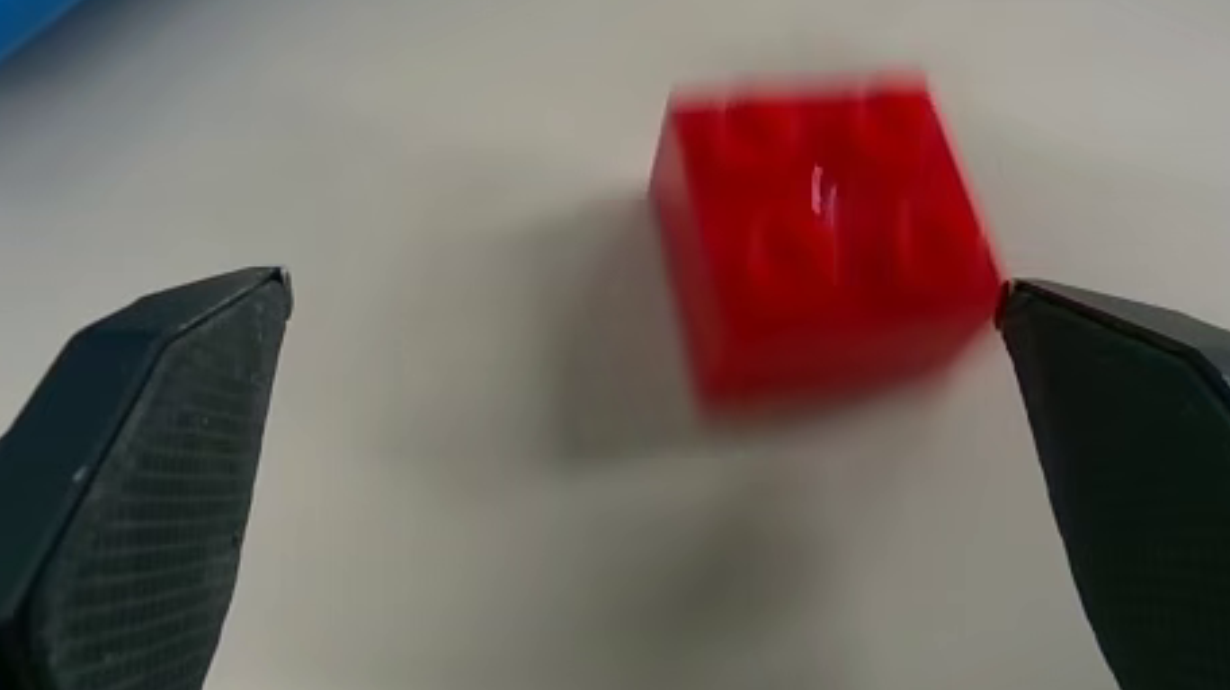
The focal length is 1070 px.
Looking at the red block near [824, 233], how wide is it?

Roughly 4 cm

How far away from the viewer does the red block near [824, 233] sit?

Roughly 12 cm

